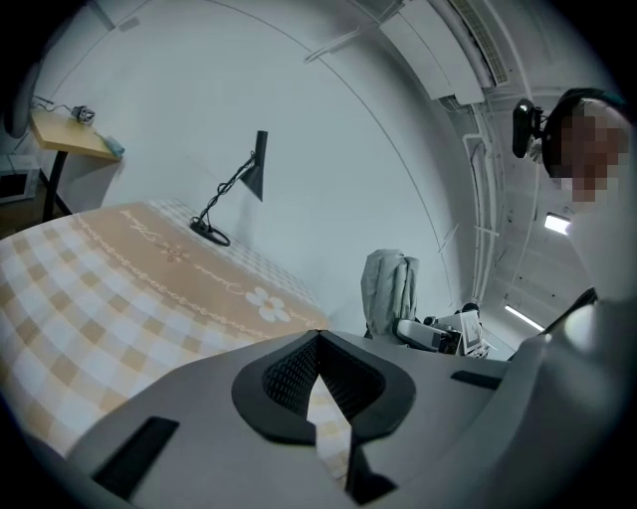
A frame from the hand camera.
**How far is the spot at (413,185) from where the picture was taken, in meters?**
1.255 m

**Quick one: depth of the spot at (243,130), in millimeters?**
686 mm

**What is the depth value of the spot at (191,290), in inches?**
11.6 in

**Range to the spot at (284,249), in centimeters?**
102.7 cm

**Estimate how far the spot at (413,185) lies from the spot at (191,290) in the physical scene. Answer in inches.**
68.8 in

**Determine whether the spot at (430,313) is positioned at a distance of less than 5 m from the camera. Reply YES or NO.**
YES

